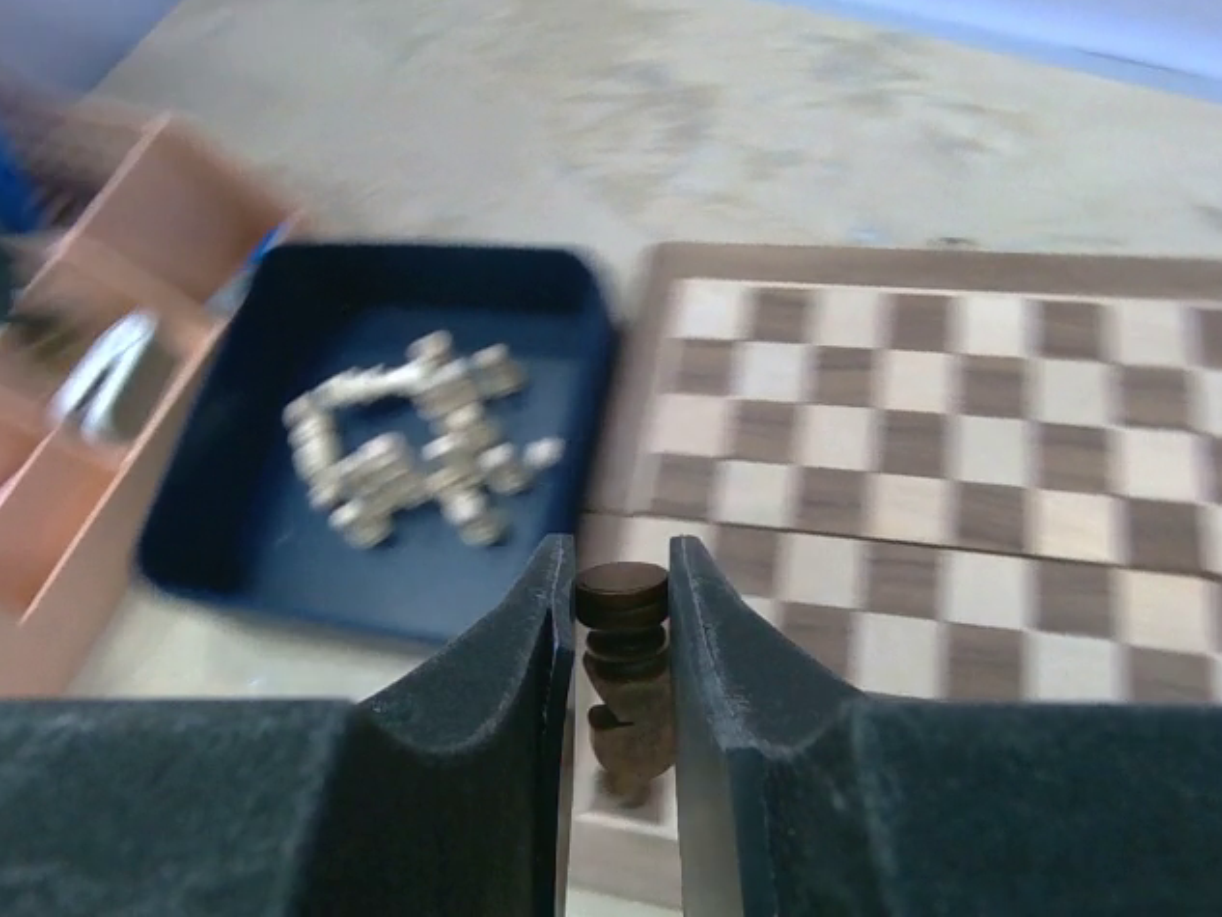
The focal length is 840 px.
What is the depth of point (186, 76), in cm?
58.5
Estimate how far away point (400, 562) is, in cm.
39.4
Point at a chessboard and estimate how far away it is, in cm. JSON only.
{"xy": [989, 454], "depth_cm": 33.7}
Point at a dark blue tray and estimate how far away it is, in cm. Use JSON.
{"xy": [246, 551], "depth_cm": 41.3}
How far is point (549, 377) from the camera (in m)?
0.42
